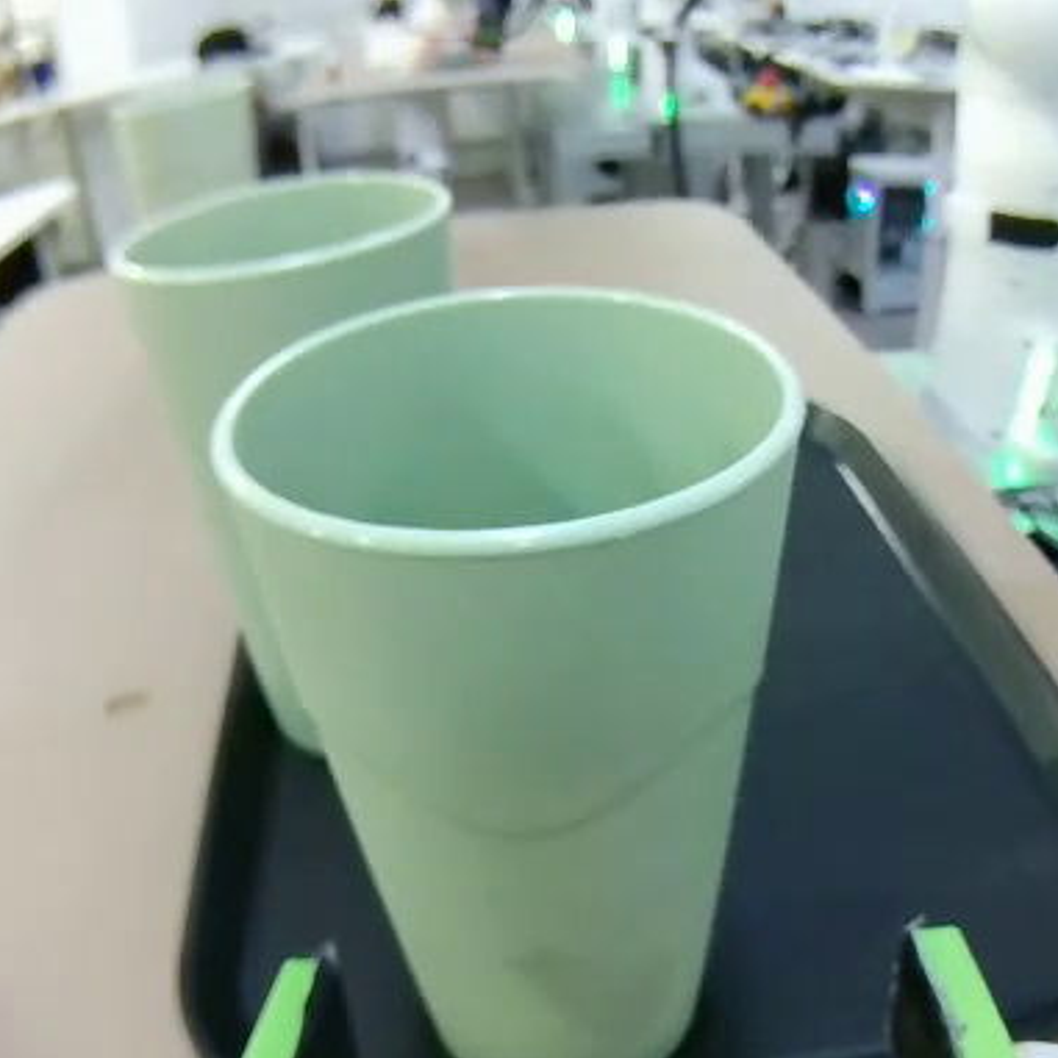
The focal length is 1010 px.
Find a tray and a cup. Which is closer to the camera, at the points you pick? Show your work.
Tray: pixel (926, 778), depth ~ 28.4 cm
Cup: pixel (512, 495), depth ~ 19.5 cm
Depths: 19.5 < 28.4
Closer to the camera: cup
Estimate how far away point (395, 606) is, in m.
0.118
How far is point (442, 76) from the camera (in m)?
1.539
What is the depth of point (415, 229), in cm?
21.6
